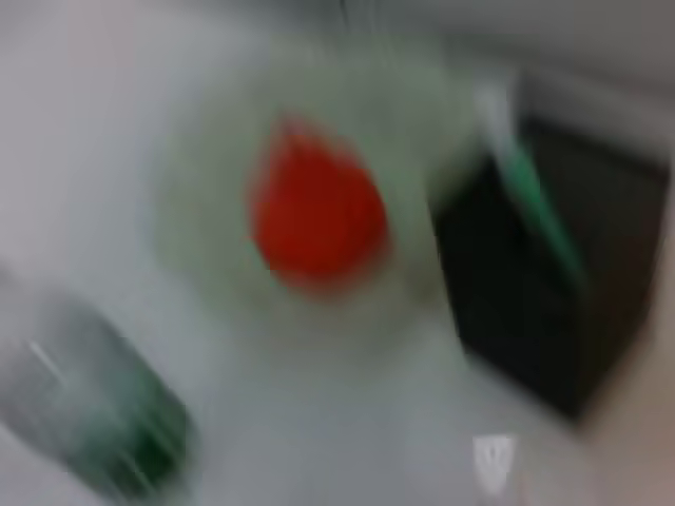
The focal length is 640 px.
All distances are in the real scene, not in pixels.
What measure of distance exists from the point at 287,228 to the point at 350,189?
0.141 feet

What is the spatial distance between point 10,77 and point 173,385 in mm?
402

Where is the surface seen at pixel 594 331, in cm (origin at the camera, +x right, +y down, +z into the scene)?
(10.7, 3.3, 27.5)

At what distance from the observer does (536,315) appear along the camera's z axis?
276 mm

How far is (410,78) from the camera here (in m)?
0.46

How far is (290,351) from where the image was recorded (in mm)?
368

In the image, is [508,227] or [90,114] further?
[90,114]

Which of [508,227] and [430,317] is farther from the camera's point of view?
[430,317]

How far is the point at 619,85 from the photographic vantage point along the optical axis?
0.42 m

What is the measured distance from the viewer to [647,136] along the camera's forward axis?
0.40 metres

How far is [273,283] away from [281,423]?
92mm

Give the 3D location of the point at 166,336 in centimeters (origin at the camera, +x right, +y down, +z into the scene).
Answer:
(-11.0, 5.1, 39.6)

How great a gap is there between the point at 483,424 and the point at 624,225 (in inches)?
4.77

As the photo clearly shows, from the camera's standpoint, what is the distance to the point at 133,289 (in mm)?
425

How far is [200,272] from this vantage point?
0.42m

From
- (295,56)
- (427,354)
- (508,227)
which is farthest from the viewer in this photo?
(295,56)

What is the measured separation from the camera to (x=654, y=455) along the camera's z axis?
28.9 cm
